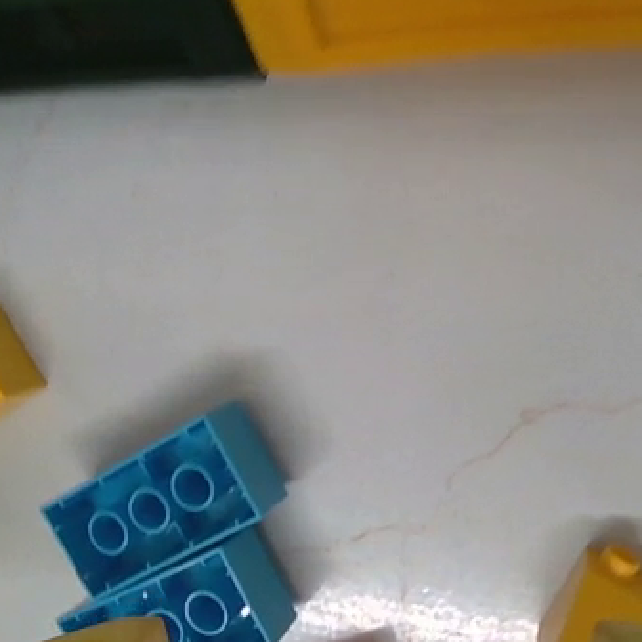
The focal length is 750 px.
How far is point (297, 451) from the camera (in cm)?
21.7
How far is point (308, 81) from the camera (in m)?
0.20
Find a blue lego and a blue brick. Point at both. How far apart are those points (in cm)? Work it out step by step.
Blue lego: pixel (222, 602), depth ≈ 20.6 cm
Blue brick: pixel (209, 482), depth ≈ 21.1 cm
Offset in the image plane ≈ 3.3 cm
Depth offset = 21.1 - 20.6 = 0.5 cm
Total distance = √(offset in the image plane² + depth offset²) = √(3.3² + 0.5²) = 3.3 cm
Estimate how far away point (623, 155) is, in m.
0.18
